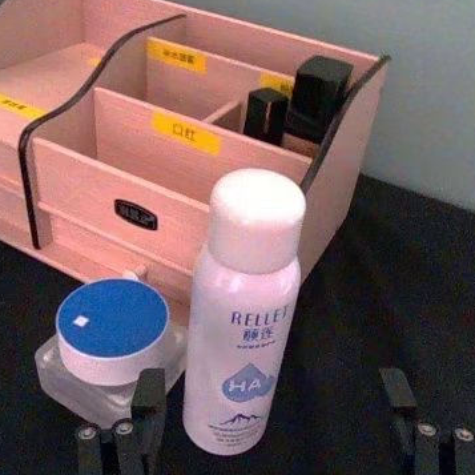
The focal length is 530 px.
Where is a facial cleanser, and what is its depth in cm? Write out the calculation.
Location: (244, 314)
Endpoints: (192, 301), (290, 322)
Span in the image = sqrt((290 - 192)^2 + (322 - 301)^2) = 100 px
Actual span: about 4.1 cm
Depth = focal length * actual span / span in the image = 530 * 4.1 / 100 = 21.7 cm
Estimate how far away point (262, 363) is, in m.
0.220
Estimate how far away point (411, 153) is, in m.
0.487
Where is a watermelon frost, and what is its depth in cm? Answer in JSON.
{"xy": [113, 341], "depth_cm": 24.2}
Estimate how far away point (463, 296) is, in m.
0.373
